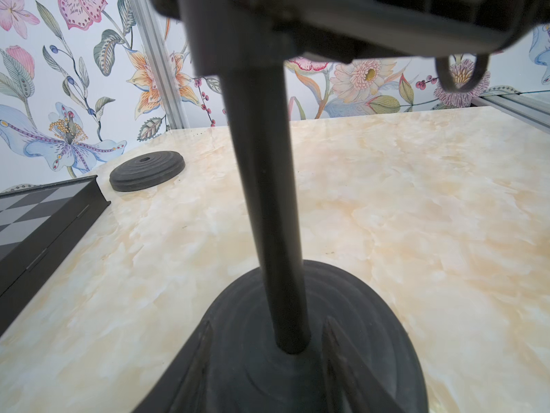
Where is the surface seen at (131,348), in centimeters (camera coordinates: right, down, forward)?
(-8.7, 8.0, 13.9)

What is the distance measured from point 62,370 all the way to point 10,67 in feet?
1.503

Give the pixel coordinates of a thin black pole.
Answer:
(263, 200)

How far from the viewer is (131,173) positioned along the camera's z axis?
1.089 ft

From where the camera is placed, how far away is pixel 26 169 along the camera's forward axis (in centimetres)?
36.7

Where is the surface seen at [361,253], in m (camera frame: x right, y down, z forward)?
(0.066, 0.033, 0.180)

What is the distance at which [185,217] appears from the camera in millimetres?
253

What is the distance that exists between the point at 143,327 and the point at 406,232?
20.4 centimetres

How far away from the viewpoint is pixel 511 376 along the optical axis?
0.109 meters

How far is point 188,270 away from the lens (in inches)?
7.38

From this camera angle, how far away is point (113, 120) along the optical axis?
506 millimetres

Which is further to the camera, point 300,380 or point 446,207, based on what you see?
point 446,207

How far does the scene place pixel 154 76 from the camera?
600mm

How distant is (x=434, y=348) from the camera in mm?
122

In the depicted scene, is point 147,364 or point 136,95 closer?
point 147,364

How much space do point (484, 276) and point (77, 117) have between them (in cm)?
62.4

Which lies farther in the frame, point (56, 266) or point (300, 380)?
point (56, 266)
